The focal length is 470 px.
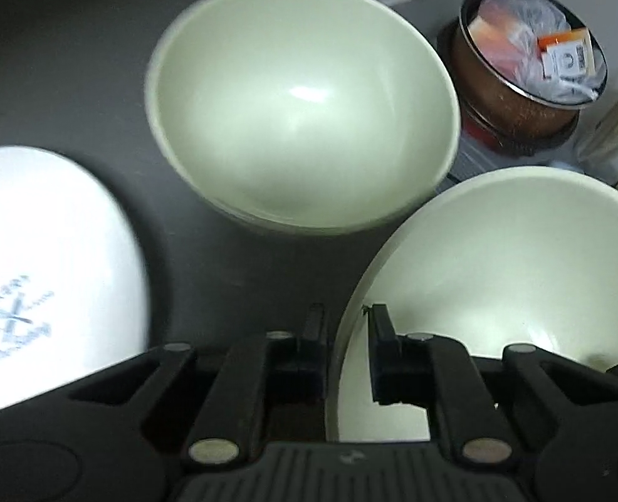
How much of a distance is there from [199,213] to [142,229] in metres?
0.03

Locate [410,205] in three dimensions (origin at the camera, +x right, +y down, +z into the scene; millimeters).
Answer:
(44, -20, 198)

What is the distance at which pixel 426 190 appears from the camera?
7.89 inches

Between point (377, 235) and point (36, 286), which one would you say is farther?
point (377, 235)

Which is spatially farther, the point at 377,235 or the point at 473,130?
the point at 473,130

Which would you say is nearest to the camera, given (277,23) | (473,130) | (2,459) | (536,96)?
(2,459)

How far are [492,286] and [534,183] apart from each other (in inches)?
2.05

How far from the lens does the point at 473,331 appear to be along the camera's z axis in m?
0.19

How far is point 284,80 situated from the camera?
0.27 meters

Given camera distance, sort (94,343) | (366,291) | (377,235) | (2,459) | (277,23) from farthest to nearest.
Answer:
(377,235) → (277,23) → (94,343) → (366,291) → (2,459)

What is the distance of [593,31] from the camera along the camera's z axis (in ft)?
1.90

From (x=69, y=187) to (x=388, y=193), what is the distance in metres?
0.17

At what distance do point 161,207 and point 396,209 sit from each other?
0.433ft

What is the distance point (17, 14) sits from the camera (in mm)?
274

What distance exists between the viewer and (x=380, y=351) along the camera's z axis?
10.8cm

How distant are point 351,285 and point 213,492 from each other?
0.675 ft

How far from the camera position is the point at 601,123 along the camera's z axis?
558 millimetres

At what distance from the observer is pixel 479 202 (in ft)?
0.50

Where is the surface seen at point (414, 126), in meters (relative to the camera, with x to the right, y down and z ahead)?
(0.056, -0.066, 0.237)

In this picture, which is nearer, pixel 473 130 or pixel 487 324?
pixel 487 324

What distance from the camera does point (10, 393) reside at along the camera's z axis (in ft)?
0.66

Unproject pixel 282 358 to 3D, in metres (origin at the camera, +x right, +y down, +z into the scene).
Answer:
(-0.006, 0.025, 0.105)

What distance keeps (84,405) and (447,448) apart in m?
0.06
